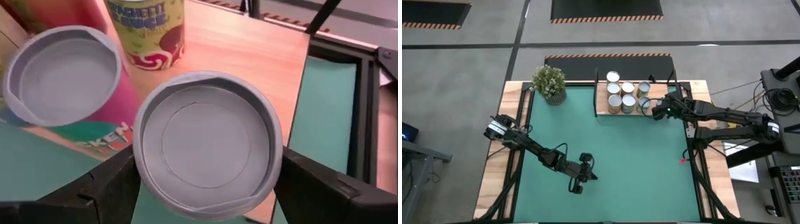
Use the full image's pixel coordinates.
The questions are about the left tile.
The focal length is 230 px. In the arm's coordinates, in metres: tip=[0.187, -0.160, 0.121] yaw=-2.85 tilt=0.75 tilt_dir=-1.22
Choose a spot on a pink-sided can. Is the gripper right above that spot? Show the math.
Pink-sided can: at (62, 76)
Spot straight below the gripper: (211, 156)
Error right in the picture ≈ -0.085 m
Error up in the picture ≈ 0.047 m
Picture right, in the arm's axes = (cos(yaw), sin(yaw)) = (cos(-2.85), sin(-2.85)) = (-0.958, -0.287)
Picture up, in the arm's axes = (-sin(yaw), cos(yaw)) = (0.287, -0.958)
Move = error right × picture right + error up × picture up = -0.085 × (-0.958, -0.287) + 0.047 × (0.287, -0.958) = (0.095, -0.021) m
Goal = tip + move = (0.187, -0.160) + (0.095, -0.021) = (0.282, -0.181) m
Distance to move = √(0.095² + (-0.021)²) = 0.097 m
Lined up (within 0.02 m)? 0.097 ≥ 0.02, so no
